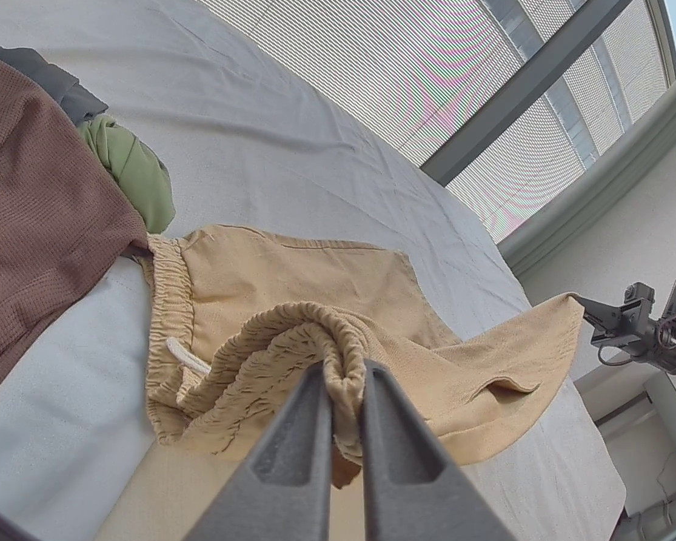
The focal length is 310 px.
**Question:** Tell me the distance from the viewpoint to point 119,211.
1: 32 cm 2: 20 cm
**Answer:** 2: 20 cm

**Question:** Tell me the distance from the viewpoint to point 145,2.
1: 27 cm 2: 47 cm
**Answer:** 2: 47 cm

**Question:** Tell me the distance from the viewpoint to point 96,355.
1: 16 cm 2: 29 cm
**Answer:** 1: 16 cm

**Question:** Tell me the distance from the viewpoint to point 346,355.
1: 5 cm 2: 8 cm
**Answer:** 2: 8 cm

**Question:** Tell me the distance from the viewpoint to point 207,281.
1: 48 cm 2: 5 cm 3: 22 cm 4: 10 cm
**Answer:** 3: 22 cm

